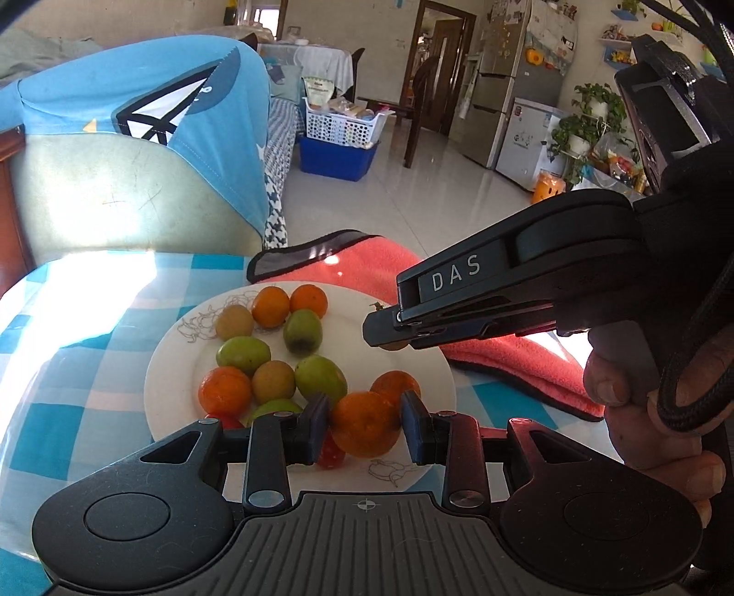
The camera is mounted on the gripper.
What distance is there between the surface at (128, 146) and the surface at (288, 300)?
23.2cm.
depth check: the surface at (141, 91) beyond the surface at (391, 24)?
No.
Please report the distance between the lens and the surface at (305, 30).
314.0cm.
does the surface at (187, 195) sit further than 14cm away from the lens
Yes.
